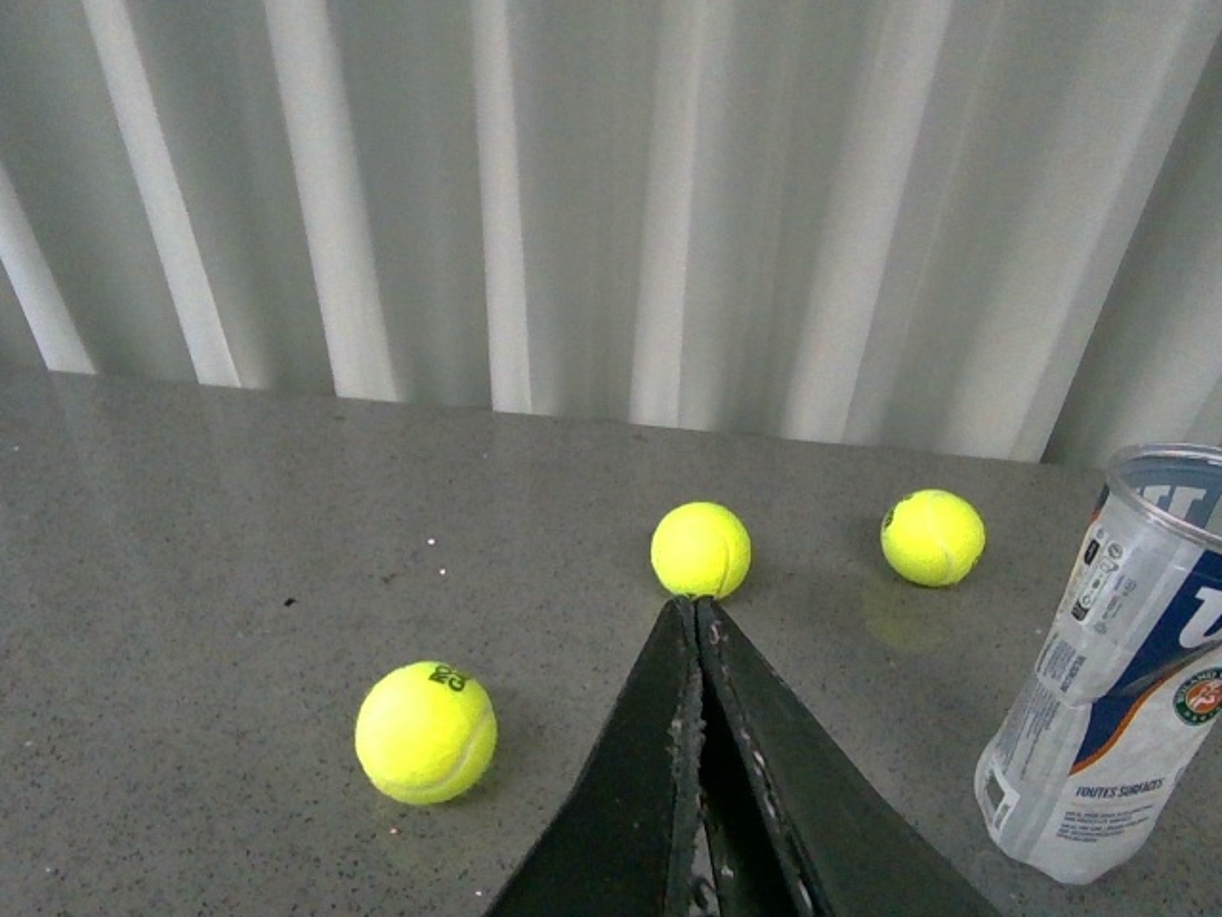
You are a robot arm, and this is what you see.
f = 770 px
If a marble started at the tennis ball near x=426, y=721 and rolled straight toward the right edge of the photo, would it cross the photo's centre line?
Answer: yes
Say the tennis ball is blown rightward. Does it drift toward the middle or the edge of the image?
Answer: the middle
